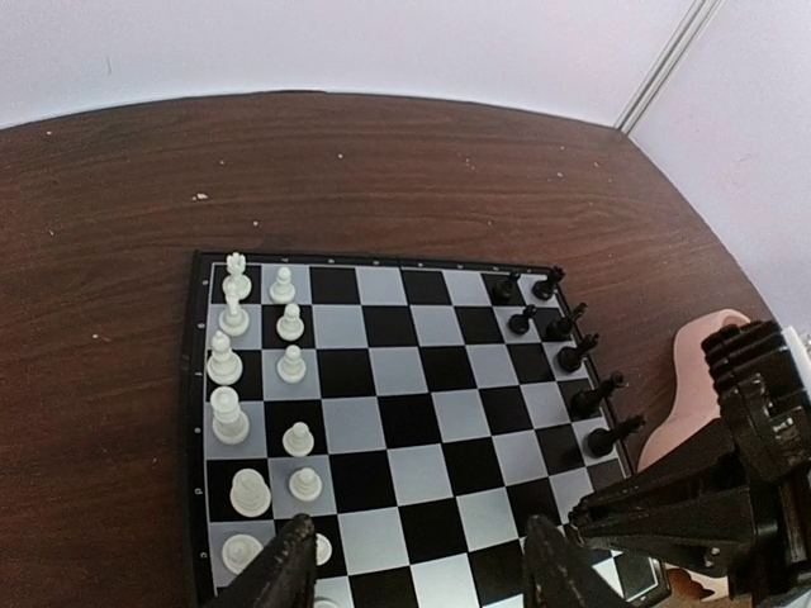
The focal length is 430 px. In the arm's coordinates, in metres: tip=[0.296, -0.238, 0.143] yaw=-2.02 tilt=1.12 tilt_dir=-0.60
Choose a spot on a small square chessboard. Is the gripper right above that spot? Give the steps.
Small square chessboard: pixel (449, 440)
Going straight down, the gripper lands at: (349, 568)
Gap right in the image ≈ 0.052 m
Gap up in the image ≈ 0.075 m
Image right, in the arm's axes = (cos(yaw), sin(yaw)) = (cos(-2.02), sin(-2.02)) = (-0.434, -0.901)
Image up, in the arm's axes = (-sin(yaw), cos(yaw)) = (0.901, -0.434)
Move = gap right * image right + gap up * image up = 0.052 * (-0.434, -0.901) + 0.075 * (0.901, -0.434) = (0.045, -0.079) m
Target = tip + move = (0.296, -0.238) + (0.045, -0.079) = (0.341, -0.317) m
Length of the move = sqrt(0.045^2 + (-0.079)^2) = 0.091 m
Lined up (within 0.02 m)? 0.091 >= 0.02, so no
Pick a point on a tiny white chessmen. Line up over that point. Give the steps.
Tiny white chessmen: pixel (223, 367)
Going straight down, the gripper lands at: (349, 568)
Gap right in the image ≈ -0.077 m
Gap up in the image ≈ 0.089 m
Image right, in the arm's axes = (cos(yaw), sin(yaw)) = (cos(-2.02), sin(-2.02)) = (-0.434, -0.901)
Image up, in the arm's axes = (-sin(yaw), cos(yaw)) = (0.901, -0.434)
Move = gap right * image right + gap up * image up = -0.077 * (-0.434, -0.901) + 0.089 * (0.901, -0.434) = (0.114, 0.031) m
Target = tip + move = (0.296, -0.238) + (0.114, 0.031) = (0.410, -0.207) m
Length of the move = sqrt(0.114^2 + 0.031^2) = 0.118 m
Lined up before the move (within 0.02 m)? 0.118 >= 0.02, so no
